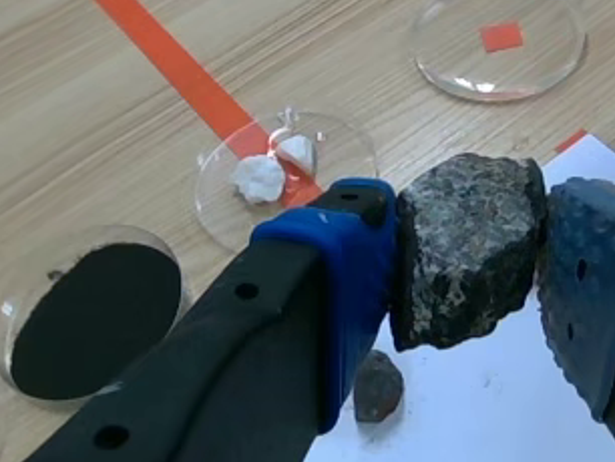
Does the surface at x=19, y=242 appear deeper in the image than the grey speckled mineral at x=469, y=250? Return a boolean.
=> true
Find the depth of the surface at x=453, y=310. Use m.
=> 0.13m
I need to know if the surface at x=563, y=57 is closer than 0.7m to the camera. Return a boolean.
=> true
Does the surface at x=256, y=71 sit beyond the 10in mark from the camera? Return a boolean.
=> true
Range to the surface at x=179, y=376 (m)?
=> 0.09m
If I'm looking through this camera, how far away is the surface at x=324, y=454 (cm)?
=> 30cm
